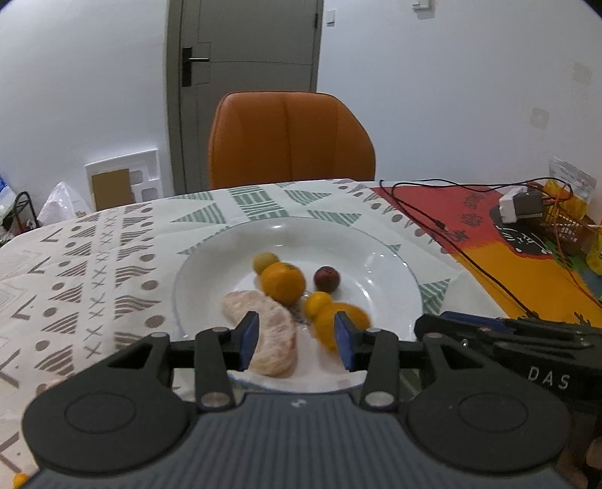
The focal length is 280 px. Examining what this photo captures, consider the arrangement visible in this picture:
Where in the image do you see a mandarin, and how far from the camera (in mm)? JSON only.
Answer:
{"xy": [282, 283], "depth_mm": 232}

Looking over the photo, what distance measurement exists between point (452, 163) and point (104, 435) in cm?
103.5

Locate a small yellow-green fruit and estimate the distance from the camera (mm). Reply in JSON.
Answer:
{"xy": [265, 260], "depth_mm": 263}

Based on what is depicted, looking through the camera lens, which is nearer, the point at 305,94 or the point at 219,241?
the point at 219,241

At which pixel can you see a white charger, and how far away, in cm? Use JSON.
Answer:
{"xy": [521, 204], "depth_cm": 43.4}

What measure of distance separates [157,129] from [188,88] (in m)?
0.288

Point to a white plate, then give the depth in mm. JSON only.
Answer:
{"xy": [394, 264], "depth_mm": 260}

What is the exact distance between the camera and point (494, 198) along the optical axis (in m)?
0.579

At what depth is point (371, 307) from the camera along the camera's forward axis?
9.72 inches

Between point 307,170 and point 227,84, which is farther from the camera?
point 227,84

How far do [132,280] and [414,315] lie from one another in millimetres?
268

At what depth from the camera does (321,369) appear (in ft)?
0.642

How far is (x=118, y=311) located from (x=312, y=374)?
18.2 cm

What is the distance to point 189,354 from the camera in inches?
3.48

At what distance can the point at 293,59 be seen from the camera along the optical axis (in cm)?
137.6

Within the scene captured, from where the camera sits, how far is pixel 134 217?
367mm

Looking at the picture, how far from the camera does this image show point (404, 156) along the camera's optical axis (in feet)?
3.411

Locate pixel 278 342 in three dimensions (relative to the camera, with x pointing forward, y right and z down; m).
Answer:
(0.191, -0.014, 0.064)

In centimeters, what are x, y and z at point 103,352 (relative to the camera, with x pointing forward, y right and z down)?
(17.8, -15.9, 8.3)

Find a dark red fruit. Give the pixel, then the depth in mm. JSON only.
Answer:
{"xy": [327, 278], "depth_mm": 258}

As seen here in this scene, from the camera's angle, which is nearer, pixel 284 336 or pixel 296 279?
pixel 284 336

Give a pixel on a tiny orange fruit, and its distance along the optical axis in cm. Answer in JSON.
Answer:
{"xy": [317, 304], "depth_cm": 22.5}

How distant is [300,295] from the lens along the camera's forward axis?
24.2 cm
